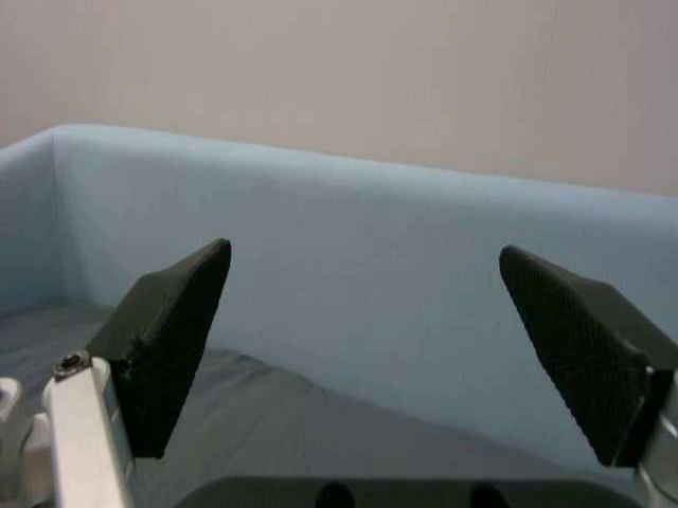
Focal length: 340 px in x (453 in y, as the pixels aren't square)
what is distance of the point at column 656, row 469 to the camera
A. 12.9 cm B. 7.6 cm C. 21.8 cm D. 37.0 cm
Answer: B
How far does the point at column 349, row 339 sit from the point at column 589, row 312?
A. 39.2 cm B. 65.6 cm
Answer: B
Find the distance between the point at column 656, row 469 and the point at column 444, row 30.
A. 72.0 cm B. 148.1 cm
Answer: A
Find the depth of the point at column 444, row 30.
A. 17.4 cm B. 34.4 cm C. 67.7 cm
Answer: C
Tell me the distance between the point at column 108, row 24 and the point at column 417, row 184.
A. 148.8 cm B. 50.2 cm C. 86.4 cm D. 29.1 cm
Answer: C
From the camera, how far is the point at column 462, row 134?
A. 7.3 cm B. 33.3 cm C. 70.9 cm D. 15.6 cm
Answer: C
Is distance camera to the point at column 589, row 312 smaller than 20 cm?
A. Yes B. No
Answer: A
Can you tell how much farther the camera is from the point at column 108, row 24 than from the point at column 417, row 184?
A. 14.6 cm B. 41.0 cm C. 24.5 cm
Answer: C
